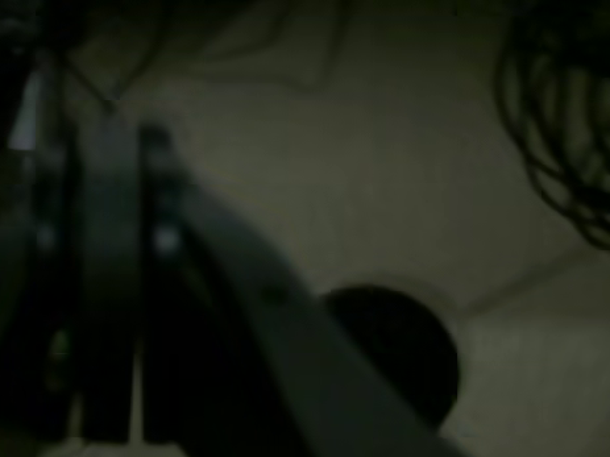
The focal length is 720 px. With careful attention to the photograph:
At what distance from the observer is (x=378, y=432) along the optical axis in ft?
0.221

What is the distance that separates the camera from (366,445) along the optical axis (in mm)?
66

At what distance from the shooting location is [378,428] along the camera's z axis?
68 millimetres

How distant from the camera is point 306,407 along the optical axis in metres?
0.068
